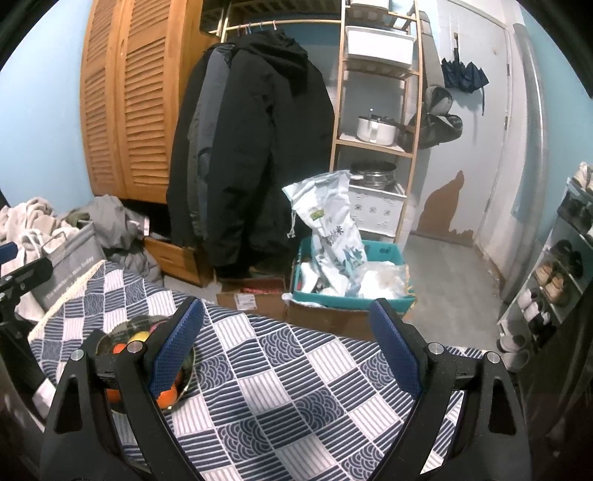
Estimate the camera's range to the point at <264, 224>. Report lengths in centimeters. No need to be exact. Estimated at 72 cm.
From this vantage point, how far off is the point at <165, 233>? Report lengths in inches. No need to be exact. Somewhere near 40 in.
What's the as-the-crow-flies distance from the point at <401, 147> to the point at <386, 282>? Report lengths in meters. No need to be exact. Close to 0.53 m.
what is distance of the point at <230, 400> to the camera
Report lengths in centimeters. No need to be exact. About 30 cm.
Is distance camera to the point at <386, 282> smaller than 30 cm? Nope.
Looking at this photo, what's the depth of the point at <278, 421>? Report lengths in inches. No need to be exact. It's 11 in away.
